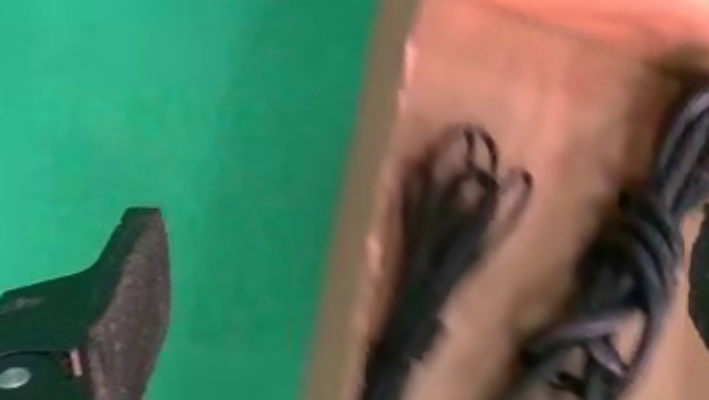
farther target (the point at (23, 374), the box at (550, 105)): the box at (550, 105)
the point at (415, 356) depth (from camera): 298 millimetres
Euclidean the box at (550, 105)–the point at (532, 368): 101 millimetres
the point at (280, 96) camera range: 306 millimetres
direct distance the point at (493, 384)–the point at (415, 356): 36 millimetres
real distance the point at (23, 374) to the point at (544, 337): 239 millimetres
